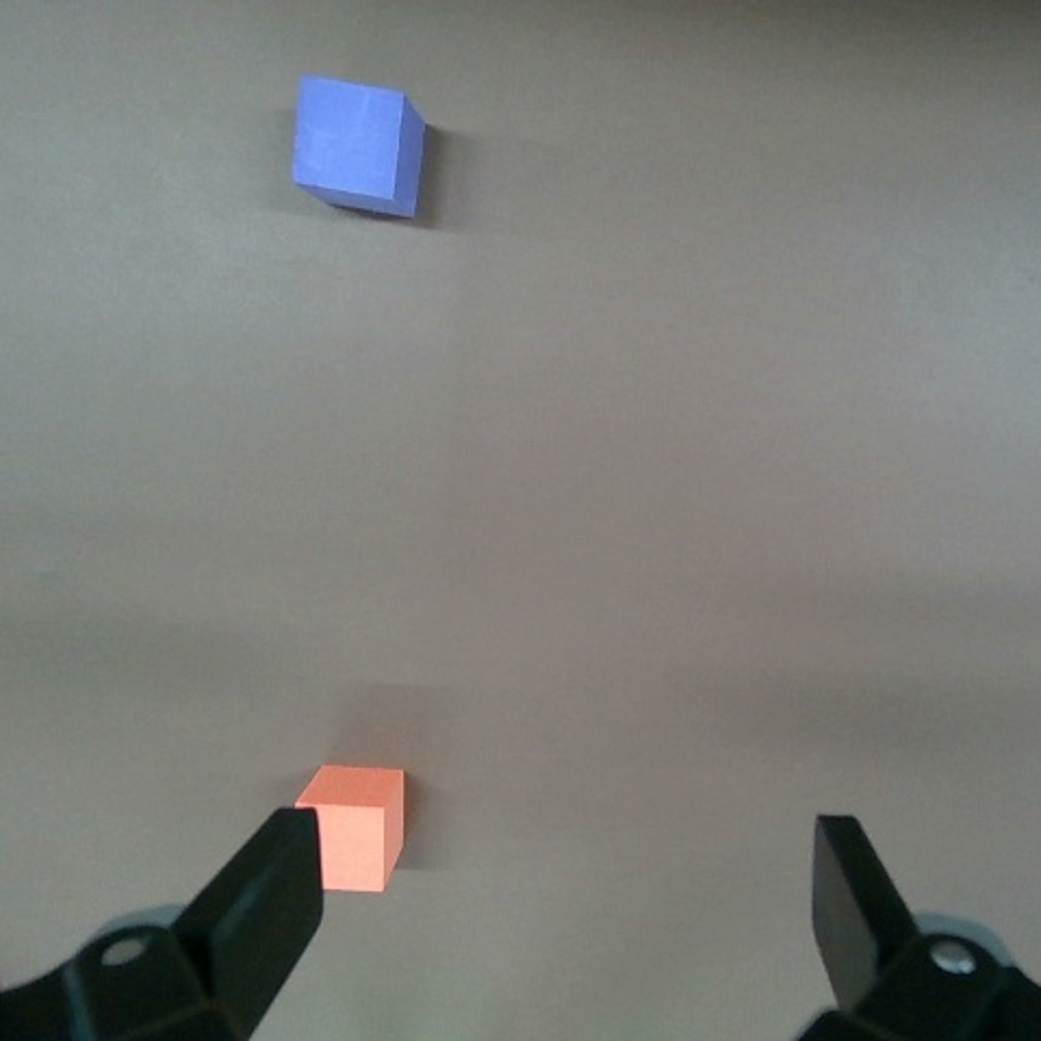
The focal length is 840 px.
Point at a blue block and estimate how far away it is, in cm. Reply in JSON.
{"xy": [356, 157], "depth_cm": 49.7}
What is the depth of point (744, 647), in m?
0.62
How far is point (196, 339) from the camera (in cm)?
56.2
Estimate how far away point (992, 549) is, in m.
0.61
